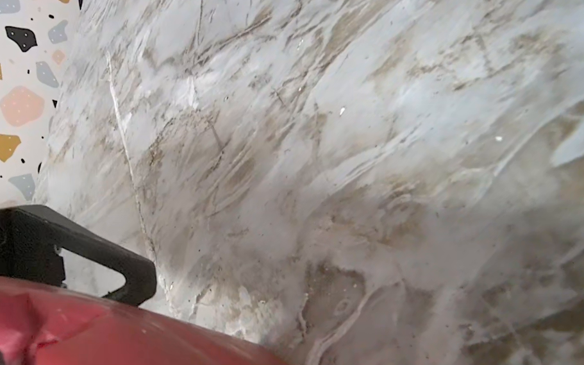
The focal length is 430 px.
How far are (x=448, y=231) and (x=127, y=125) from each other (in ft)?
1.05

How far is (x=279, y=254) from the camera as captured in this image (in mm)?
226

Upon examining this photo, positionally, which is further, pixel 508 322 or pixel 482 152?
pixel 482 152

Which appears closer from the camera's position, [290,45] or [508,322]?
[508,322]

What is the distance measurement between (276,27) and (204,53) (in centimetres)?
7.7

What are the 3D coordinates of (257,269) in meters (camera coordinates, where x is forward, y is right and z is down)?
(0.234, -0.020, 0.045)

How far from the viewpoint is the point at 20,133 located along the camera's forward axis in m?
0.61

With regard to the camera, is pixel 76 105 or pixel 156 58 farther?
pixel 76 105

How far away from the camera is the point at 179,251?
287 millimetres

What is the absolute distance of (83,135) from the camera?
477 mm

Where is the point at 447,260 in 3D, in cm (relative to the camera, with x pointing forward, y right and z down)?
(17.1, 5.7, 2.9)

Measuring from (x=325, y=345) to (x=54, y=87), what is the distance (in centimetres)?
63.8

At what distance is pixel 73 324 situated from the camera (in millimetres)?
106

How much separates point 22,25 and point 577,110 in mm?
700

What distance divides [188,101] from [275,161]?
0.395 feet

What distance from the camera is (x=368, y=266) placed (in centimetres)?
19.1

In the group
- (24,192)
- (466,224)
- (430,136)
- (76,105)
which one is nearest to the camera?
(466,224)

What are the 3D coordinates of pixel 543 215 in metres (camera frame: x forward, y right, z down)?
(0.157, 0.080, 0.012)

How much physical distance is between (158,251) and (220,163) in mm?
79

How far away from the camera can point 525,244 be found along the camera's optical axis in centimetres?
15.7

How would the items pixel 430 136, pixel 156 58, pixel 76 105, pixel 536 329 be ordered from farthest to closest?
pixel 76 105, pixel 156 58, pixel 430 136, pixel 536 329

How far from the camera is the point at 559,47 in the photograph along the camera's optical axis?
17.2 centimetres

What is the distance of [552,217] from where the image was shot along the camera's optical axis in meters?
0.15
